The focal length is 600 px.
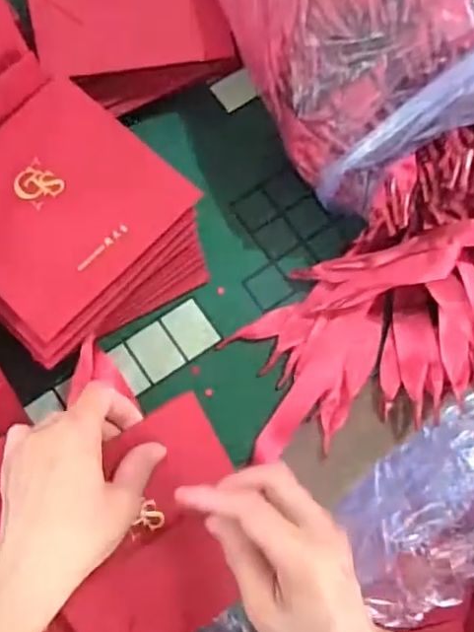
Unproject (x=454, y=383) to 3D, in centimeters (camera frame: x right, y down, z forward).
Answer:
(14.7, 5.0, 41.1)

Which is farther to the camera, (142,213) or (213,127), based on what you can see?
(213,127)

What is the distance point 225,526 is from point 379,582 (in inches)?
19.73

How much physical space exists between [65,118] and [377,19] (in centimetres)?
20.7

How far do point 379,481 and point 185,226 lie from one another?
425 millimetres

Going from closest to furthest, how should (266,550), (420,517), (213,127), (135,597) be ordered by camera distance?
(266,550)
(135,597)
(213,127)
(420,517)

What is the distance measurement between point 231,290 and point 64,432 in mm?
187

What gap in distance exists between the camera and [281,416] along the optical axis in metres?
0.424

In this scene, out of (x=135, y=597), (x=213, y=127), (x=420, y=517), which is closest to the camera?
(x=135, y=597)

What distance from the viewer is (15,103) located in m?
0.425

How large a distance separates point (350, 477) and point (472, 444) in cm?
32.3

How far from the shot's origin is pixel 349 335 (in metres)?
0.437

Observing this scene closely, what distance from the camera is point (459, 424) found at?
27.42 inches

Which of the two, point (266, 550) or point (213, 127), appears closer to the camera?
point (266, 550)

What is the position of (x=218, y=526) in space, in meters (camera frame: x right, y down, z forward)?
(-0.011, 0.117, 0.315)

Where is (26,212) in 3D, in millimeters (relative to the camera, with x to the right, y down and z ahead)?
(-142, -65, 410)

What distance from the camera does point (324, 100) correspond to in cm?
39.6

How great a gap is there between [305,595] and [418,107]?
281 millimetres

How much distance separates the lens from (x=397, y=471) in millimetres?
716

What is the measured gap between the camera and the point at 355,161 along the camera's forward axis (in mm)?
397

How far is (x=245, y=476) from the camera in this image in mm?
327

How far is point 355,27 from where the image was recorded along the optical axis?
1.259ft

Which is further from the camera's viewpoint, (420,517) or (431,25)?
(420,517)
